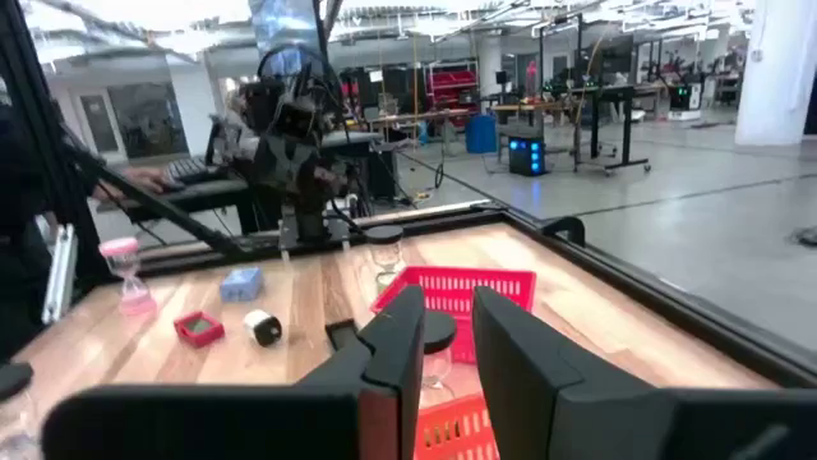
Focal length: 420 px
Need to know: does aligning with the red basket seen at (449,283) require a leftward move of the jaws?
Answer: No.
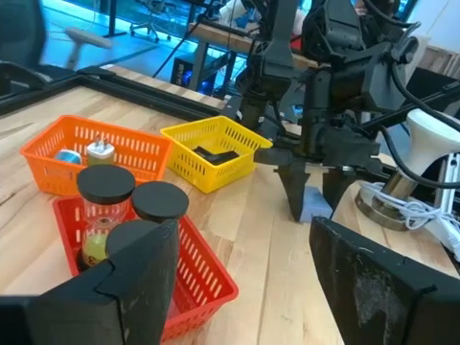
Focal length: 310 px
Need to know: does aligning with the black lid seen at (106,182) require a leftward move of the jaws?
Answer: Yes.
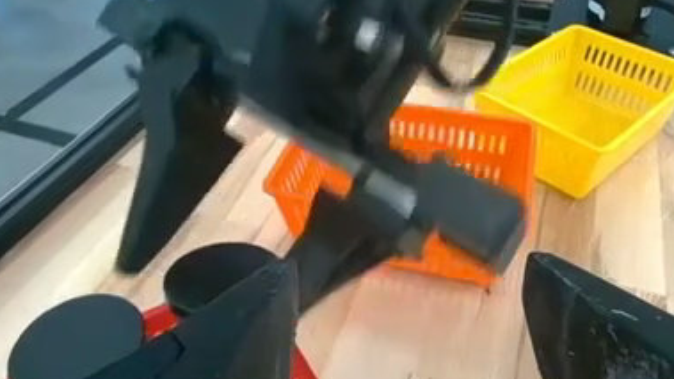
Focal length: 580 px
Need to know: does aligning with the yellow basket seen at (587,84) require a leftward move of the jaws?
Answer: No.
